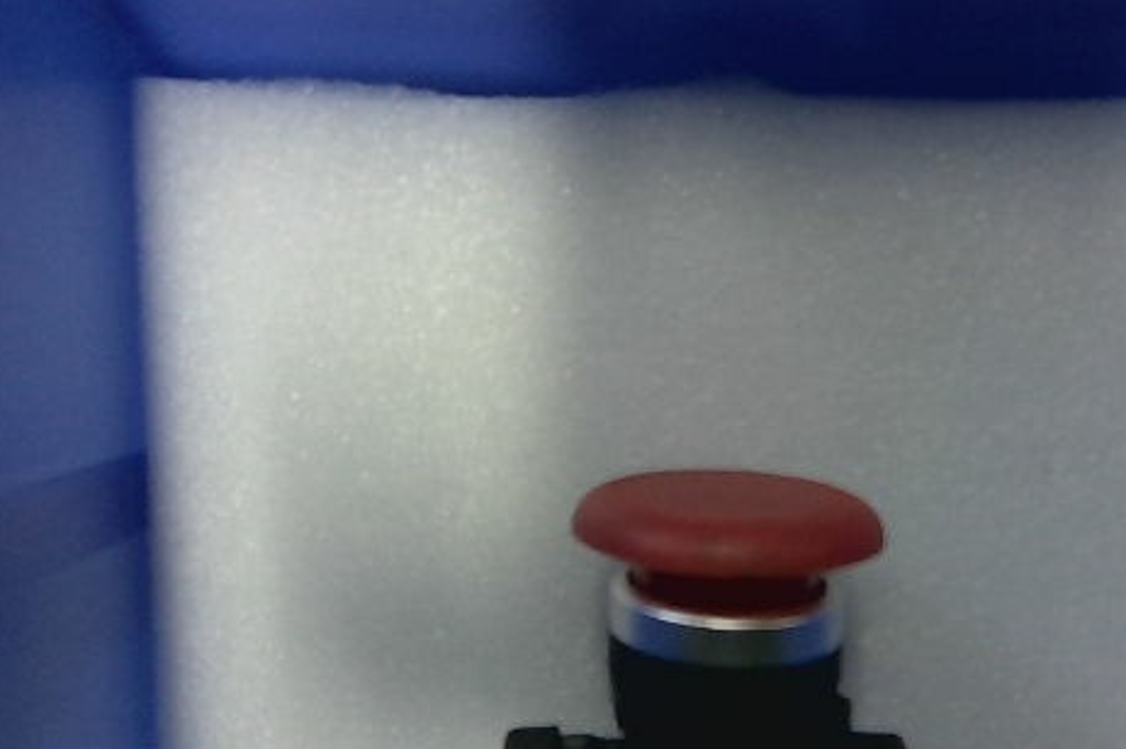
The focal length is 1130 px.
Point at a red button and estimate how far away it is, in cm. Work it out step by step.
Location: (747, 543)
Edge pixels: (574, 529), (877, 552)
Span in the image = √((877 - 574)² + (552 - 529)²) = 304 px
True span ≈ 4.0 cm
Distance = focal length · true span / span in the image = 1130 · 4.0 / 304 = 14.9 cm
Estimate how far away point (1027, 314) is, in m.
0.164
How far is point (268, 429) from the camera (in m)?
0.163
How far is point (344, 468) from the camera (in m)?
0.164
